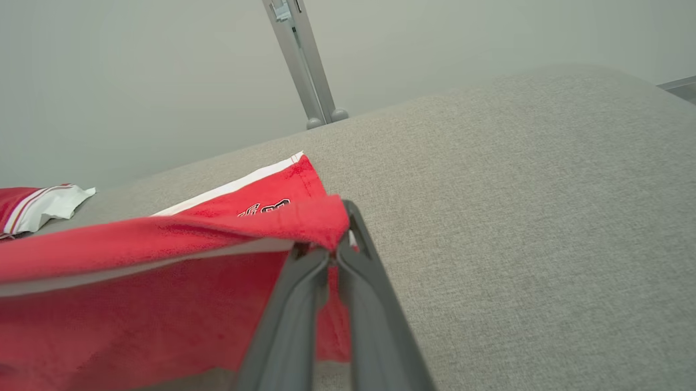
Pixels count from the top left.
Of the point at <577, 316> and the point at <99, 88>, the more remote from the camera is the point at <99, 88>.
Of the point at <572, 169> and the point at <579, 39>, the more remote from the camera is the point at <579, 39>.
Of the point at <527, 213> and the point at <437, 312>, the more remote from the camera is the point at <527, 213>.
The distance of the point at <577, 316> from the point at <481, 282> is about 0.05 metres.
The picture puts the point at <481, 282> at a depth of 0.23 metres.
